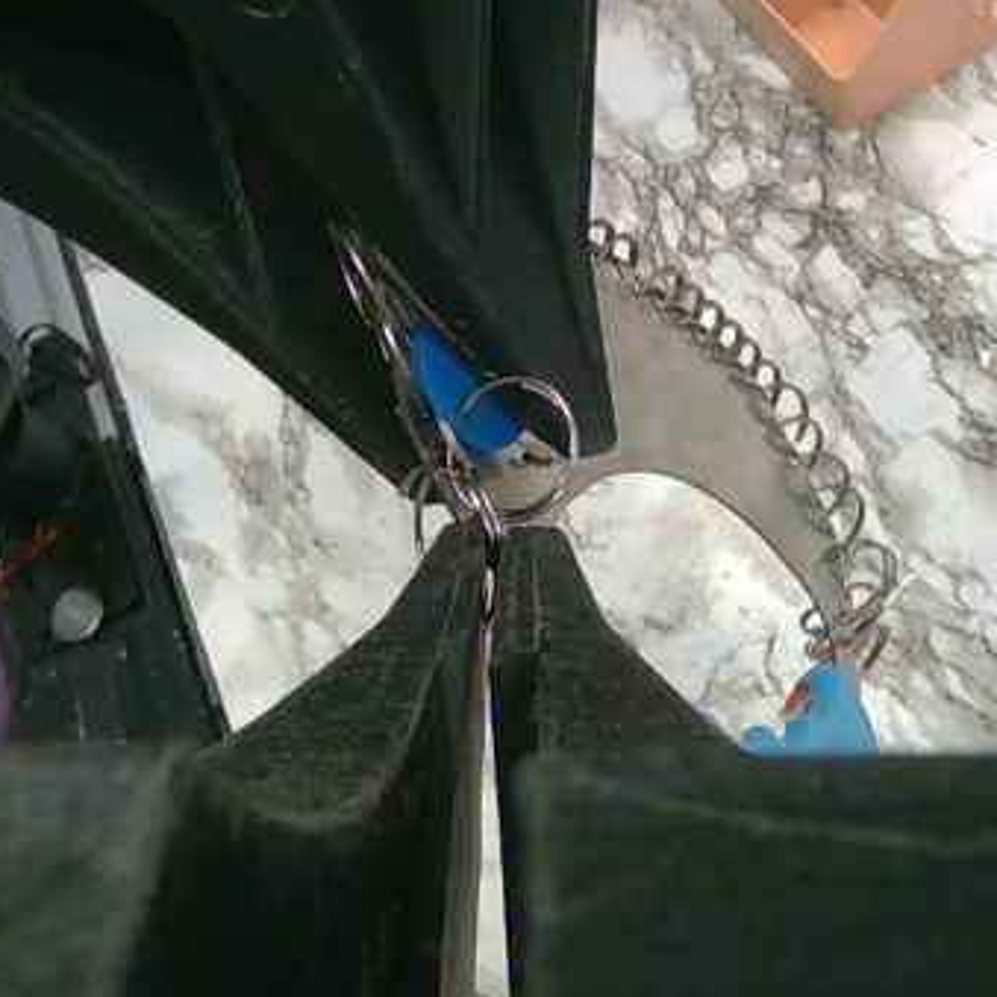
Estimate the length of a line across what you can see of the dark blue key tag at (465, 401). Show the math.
True span: about 1.9 cm
Edge pixels: (413, 338), (505, 449)
Apparent span = sqrt((505 - 413)^2 + (449 - 338)^2) = 144 px
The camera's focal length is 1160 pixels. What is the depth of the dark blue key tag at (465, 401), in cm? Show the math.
Distance = focal length * true span / apparent span = 1160 * 1.9 / 144 = 15.3 cm
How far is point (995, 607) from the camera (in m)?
0.49
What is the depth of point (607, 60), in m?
0.69
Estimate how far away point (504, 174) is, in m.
0.16
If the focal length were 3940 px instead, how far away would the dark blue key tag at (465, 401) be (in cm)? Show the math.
Distance = focal length * true span / apparent span = 3940 * 1.9 / 144 = 52.0 cm
